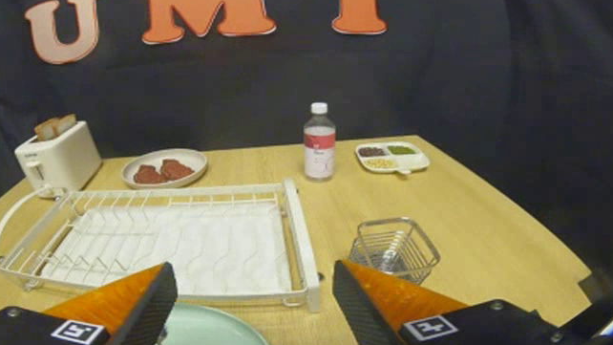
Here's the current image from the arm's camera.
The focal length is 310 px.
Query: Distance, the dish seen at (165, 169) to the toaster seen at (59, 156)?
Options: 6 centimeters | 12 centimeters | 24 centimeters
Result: 24 centimeters
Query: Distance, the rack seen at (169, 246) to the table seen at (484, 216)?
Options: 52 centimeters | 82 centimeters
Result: 52 centimeters
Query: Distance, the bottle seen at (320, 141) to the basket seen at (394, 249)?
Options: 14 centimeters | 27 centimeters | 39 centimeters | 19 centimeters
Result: 27 centimeters
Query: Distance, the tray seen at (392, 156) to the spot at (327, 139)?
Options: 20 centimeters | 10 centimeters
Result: 20 centimeters
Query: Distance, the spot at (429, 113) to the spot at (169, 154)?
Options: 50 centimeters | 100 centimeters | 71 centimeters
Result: 71 centimeters
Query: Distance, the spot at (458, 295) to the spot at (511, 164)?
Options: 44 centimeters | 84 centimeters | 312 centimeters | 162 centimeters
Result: 84 centimeters
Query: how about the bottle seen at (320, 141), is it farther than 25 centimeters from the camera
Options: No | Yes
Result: Yes
